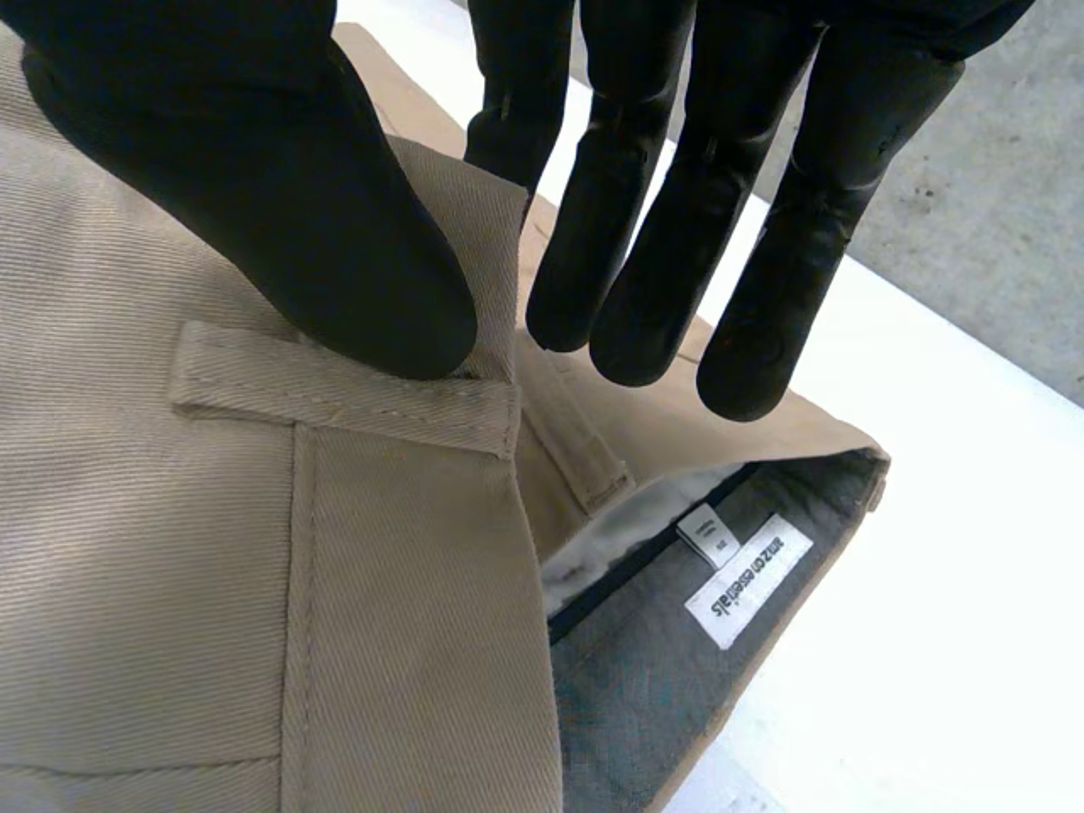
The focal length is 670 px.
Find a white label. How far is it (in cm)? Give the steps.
Position in the image: (724, 605)
Opposite edges: (732, 561), (768, 597)
Span in the image = √((768 - 732)² + (597 - 561)²) = 51 px
True span ≈ 1.6 cm
Distance from the camera = focal length · true span / span in the image = 670 · 1.6 / 51 = 21.0 cm
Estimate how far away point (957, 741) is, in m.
0.200
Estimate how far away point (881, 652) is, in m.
0.218
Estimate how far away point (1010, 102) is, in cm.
51.8
